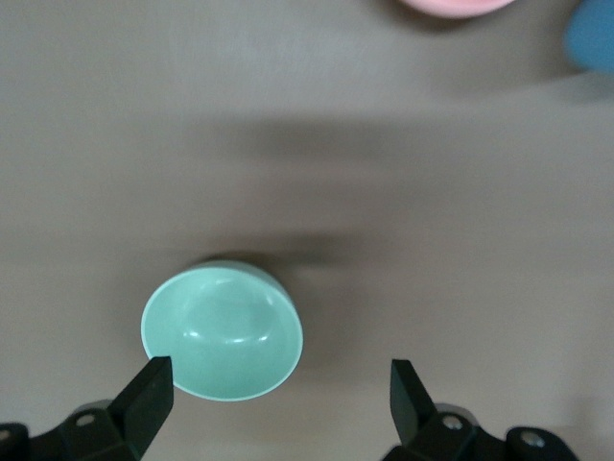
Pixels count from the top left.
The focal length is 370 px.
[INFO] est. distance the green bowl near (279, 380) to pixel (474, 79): 292 mm
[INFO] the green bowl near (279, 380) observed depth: 318 mm
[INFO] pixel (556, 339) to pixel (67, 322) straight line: 489 mm
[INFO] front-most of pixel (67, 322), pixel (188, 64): pixel (188, 64)
